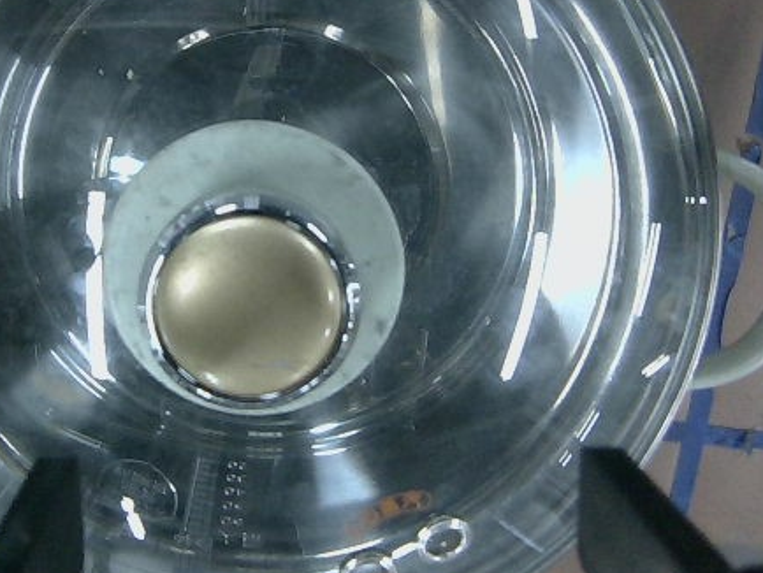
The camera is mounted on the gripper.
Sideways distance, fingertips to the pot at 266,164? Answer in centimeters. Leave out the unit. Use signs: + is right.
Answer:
-1.2
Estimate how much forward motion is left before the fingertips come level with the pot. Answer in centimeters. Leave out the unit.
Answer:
2.6
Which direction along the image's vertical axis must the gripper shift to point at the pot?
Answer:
up
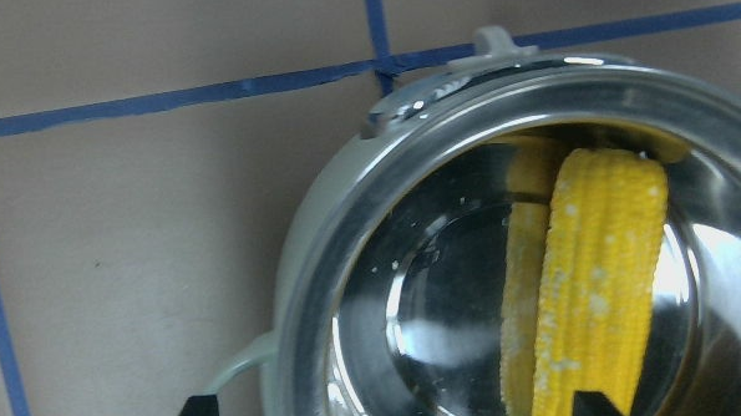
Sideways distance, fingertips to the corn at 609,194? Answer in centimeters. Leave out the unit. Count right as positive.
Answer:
10.6
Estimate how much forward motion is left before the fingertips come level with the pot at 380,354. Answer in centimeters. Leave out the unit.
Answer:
13.8
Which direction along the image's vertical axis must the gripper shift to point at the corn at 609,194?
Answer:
up
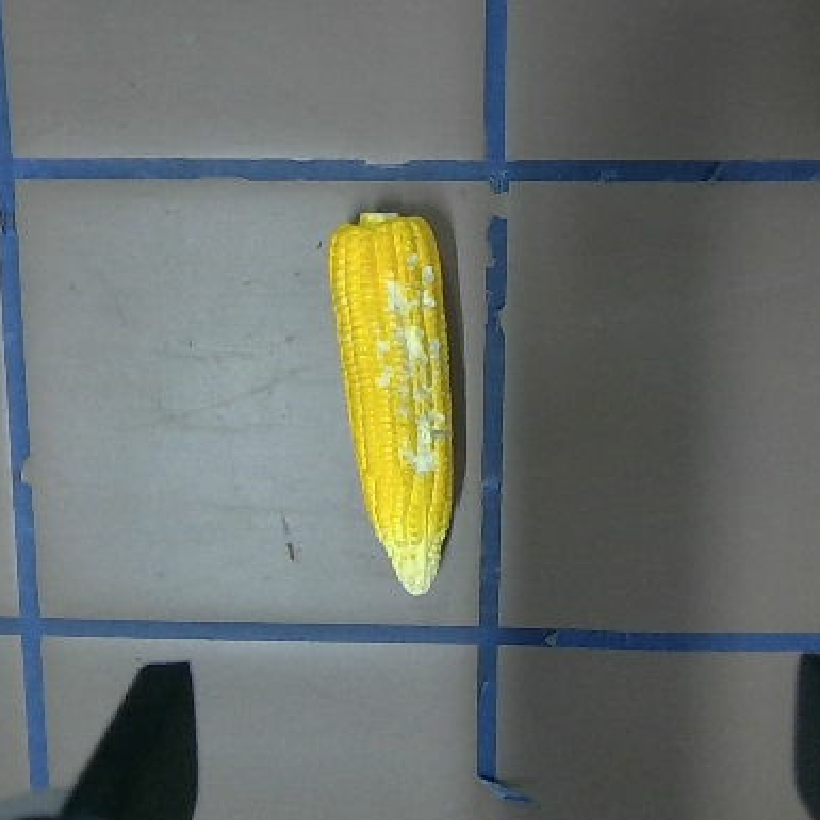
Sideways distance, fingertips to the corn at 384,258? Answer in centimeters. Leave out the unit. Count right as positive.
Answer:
-2.5
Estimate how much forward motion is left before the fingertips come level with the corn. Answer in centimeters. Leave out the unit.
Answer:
29.6
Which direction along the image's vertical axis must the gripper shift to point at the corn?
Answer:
up
